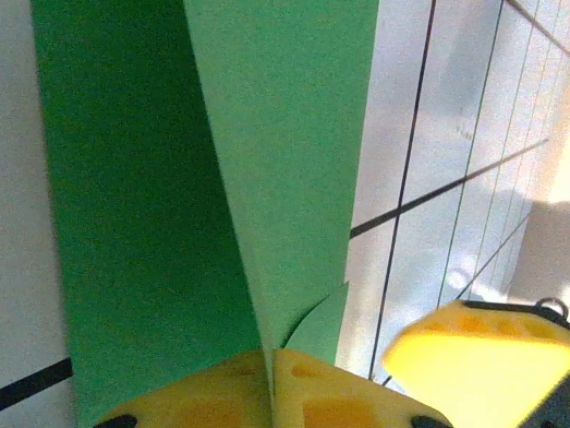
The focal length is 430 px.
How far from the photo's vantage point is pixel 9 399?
65mm

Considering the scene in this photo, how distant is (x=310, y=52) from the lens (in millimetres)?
106

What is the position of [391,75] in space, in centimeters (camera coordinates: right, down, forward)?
(3.6, -4.6, 14.6)

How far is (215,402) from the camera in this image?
69 millimetres

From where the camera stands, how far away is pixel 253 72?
0.091m

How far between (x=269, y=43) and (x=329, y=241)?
6.5cm

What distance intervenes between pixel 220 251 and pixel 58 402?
0.042 meters

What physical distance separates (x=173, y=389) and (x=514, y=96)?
33.3cm

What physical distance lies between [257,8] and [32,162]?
0.055 metres

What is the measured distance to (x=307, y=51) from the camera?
0.344ft

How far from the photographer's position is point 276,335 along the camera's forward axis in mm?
125

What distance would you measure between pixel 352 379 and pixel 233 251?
0.129 feet

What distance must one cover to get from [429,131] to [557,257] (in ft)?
1.900

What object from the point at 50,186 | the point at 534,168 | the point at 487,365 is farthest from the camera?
the point at 534,168

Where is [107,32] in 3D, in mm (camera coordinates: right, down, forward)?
(-27, -27, 63)

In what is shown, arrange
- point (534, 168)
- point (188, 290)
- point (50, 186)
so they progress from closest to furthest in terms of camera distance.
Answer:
point (50, 186) < point (188, 290) < point (534, 168)

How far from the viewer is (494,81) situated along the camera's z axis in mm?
260

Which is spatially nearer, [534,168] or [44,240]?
[44,240]

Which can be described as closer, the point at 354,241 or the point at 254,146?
the point at 254,146

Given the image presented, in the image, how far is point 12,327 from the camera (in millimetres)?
63

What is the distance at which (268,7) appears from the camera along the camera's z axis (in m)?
0.090

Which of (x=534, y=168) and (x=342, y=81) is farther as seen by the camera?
(x=534, y=168)

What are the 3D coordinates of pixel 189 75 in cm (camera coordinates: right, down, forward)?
(-1.7, -2.5, 7.7)
